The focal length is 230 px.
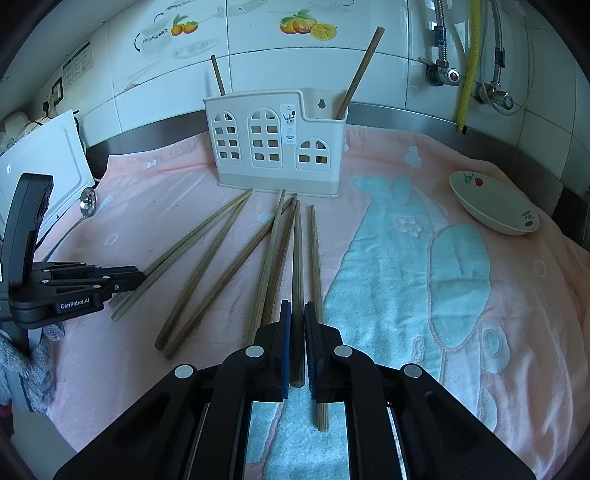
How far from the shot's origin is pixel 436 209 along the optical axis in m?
0.28

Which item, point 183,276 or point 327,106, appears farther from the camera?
point 327,106

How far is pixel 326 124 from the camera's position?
0.23 metres

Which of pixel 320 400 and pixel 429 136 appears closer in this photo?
pixel 320 400

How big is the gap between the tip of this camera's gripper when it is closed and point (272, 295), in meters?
0.06

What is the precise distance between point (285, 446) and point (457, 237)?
0.28m

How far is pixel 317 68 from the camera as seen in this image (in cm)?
30.7

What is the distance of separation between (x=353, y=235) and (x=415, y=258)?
0.07 m

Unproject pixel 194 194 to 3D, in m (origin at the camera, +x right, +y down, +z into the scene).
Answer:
(-0.158, -0.090, 0.326)

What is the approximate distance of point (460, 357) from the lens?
13.0 centimetres

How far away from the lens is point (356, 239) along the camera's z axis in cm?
23.6

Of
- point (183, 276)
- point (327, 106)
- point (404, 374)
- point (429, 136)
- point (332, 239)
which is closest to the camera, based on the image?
point (404, 374)

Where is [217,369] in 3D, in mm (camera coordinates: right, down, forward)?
(-27, 41, 68)

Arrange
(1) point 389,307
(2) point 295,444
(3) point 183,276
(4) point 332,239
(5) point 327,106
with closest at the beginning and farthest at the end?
1. (2) point 295,444
2. (1) point 389,307
3. (3) point 183,276
4. (4) point 332,239
5. (5) point 327,106

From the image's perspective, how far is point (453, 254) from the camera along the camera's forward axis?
0.696 feet

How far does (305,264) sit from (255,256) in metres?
0.05

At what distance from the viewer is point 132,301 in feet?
0.59

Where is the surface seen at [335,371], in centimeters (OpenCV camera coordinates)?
(1.5, 4.4, 7.4)

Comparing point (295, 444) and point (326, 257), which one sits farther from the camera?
point (326, 257)

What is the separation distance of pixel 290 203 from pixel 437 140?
1.045ft

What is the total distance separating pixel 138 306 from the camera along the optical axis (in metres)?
0.18

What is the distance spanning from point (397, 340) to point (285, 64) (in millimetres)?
441

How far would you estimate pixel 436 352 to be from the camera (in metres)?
0.14

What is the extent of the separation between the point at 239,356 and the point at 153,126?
0.52 m

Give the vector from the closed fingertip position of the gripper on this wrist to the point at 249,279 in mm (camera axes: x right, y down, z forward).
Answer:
(-41, -11, 71)

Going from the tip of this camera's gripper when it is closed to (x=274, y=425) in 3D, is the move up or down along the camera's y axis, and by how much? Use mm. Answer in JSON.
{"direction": "down", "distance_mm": 73}

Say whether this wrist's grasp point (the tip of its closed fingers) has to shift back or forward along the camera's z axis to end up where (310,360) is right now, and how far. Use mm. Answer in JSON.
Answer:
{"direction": "back", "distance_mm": 50}
